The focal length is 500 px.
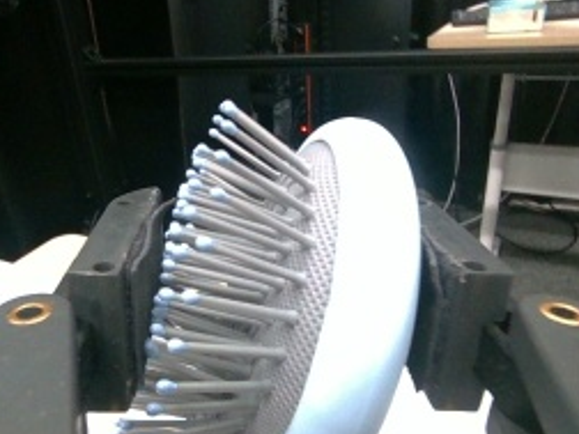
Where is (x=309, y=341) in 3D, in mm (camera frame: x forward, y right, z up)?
(80, 3, -20)

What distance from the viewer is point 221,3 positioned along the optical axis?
1428 millimetres

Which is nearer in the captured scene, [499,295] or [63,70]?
[499,295]

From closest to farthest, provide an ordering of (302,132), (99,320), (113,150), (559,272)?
1. (99,320)
2. (113,150)
3. (559,272)
4. (302,132)

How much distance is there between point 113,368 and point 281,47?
75.95 inches

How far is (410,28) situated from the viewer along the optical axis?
1.382 metres

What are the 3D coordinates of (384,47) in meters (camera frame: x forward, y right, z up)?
(1.487, 0.270, 0.493)

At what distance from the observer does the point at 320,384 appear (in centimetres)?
7.6

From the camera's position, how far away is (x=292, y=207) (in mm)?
96

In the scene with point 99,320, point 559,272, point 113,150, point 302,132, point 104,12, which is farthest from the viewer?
point 302,132

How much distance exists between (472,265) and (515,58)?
0.915 metres

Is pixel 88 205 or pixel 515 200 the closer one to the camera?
pixel 88 205

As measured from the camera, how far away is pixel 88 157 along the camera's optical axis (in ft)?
4.445

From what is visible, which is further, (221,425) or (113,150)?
(113,150)

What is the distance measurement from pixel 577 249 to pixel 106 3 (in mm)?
1630

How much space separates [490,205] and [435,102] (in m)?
0.344

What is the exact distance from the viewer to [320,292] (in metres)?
0.082

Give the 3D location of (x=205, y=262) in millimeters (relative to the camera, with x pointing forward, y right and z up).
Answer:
(89, -15, -8)

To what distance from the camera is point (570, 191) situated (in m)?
1.508

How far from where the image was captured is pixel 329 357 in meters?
0.076

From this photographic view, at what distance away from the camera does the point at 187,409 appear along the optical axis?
8.6 centimetres

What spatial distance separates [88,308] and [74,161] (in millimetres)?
1468

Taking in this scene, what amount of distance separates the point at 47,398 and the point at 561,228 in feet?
6.745
